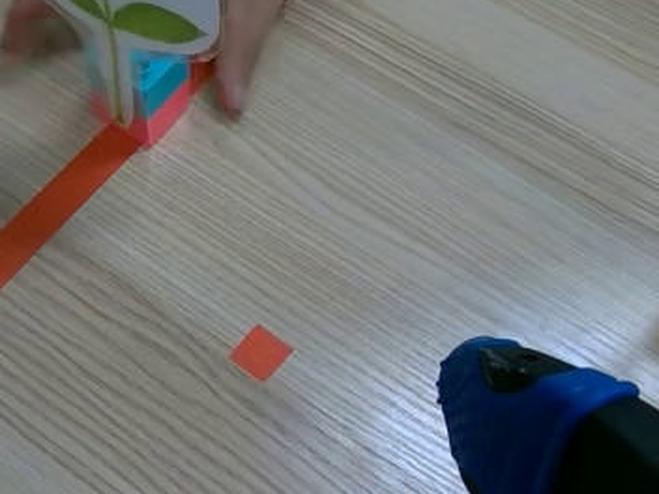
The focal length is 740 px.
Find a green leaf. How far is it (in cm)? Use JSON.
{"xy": [139, 19], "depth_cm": 26.9}
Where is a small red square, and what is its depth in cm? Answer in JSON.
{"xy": [259, 356], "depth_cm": 31.9}
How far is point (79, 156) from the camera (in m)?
0.351
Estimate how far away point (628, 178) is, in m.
0.371
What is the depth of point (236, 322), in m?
0.324
